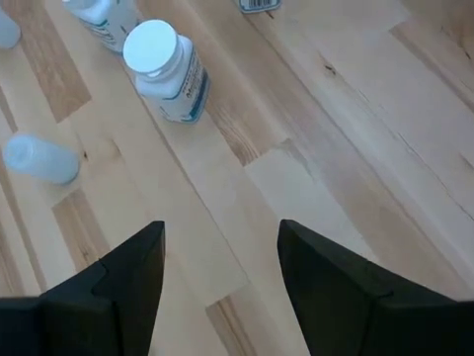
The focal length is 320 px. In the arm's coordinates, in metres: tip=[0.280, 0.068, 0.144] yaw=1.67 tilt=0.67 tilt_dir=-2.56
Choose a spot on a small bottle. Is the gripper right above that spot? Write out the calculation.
Small bottle: pixel (41, 157)
Going straight down, the gripper lands at: (276, 247)
Offset right in the picture ≈ -0.183 m
Offset up in the picture ≈ 0.073 m
Picture right, in the arm's axes = (cos(yaw), sin(yaw)) = (cos(1.67), sin(1.67)) = (-0.099, 0.995)
Picture up, in the arm's axes = (-sin(yaw), cos(yaw)) = (-0.995, -0.099)
Move = offset right × picture right + offset up × picture up = -0.183 × (-0.099, 0.995) + 0.073 × (-0.995, -0.099) = (-0.055, -0.189) m
Goal = tip + move = (0.280, 0.068) + (-0.055, -0.189) = (0.225, -0.121) m
Length of the move = √((-0.055)² + (-0.189)²) = 0.197 m
Lined up (within 0.02 m)? 0.197 ≥ 0.02, so no
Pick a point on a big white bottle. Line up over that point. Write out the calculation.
Big white bottle: pixel (164, 64)
Going straight down, the gripper lands at: (276, 247)
Offset right in the picture ≈ -0.056 m
Offset up in the picture ≈ 0.116 m
Picture right, in the arm's axes = (cos(yaw), sin(yaw)) = (cos(1.67), sin(1.67)) = (-0.099, 0.995)
Picture up, in the arm's axes = (-sin(yaw), cos(yaw)) = (-0.995, -0.099)
Move = offset right × picture right + offset up × picture up = -0.056 × (-0.099, 0.995) + 0.116 × (-0.995, -0.099) = (-0.110, -0.067) m
Goal = tip + move = (0.280, 0.068) + (-0.110, -0.067) = (0.170, 0.001) m
Length of the move = √((-0.110)² + (-0.067)²) = 0.129 m
Lined up to begin with (within 0.02 m)? 0.129 ≥ 0.02, so no
